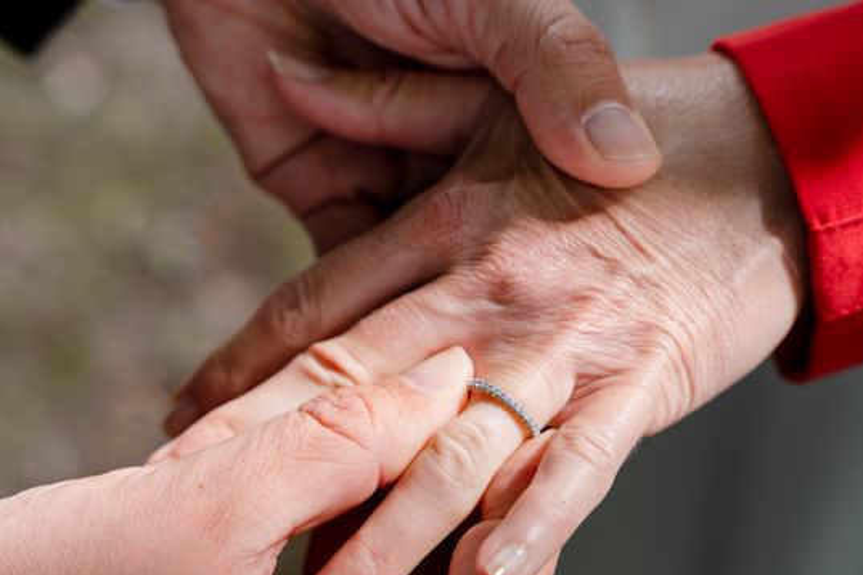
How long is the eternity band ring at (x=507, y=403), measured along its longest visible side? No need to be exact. about 19mm
